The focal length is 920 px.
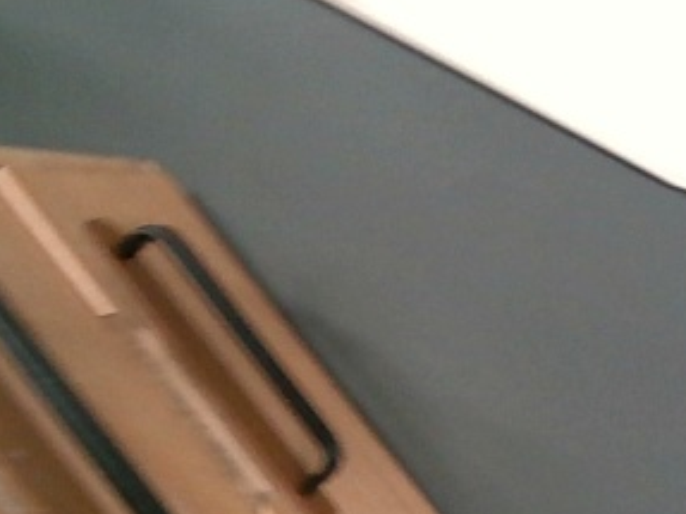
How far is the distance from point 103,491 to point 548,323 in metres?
0.29

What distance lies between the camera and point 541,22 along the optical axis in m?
0.55

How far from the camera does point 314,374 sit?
0.60 metres

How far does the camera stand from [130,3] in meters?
0.65

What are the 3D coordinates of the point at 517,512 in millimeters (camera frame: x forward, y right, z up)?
(579, 114, -167)

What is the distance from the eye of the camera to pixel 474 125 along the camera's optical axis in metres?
0.57

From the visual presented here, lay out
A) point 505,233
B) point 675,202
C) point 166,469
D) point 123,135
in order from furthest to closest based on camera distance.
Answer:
point 123,135 → point 505,233 → point 675,202 → point 166,469

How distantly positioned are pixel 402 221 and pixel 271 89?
120 mm

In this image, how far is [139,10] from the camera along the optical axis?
647 mm

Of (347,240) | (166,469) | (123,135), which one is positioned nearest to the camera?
(166,469)

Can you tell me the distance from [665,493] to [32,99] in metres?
0.50

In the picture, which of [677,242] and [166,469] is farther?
[677,242]

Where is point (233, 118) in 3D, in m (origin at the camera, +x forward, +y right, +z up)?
(0.630, -0.069, 0.088)

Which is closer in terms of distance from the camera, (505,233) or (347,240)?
(505,233)

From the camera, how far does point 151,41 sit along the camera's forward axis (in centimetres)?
64.6

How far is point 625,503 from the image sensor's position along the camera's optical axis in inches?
21.76

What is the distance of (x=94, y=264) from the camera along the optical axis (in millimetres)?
504

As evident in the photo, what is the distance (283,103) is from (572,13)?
19.0cm

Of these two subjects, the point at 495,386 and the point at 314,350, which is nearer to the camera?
the point at 495,386

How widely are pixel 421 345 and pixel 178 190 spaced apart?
0.638 ft

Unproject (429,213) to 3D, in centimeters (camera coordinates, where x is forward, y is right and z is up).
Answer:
(58.7, 5.5, 2.6)

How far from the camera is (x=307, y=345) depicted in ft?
2.05

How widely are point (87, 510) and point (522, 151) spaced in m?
0.33
